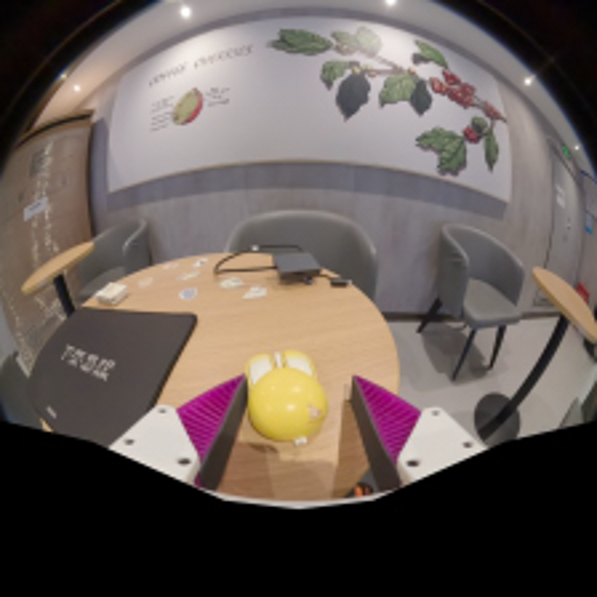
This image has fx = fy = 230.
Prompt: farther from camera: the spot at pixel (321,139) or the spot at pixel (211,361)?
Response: Probably the spot at pixel (321,139).

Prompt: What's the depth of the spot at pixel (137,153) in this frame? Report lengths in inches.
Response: Close to 40.5 inches.

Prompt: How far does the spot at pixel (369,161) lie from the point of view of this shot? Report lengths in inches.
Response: 42.1 inches.

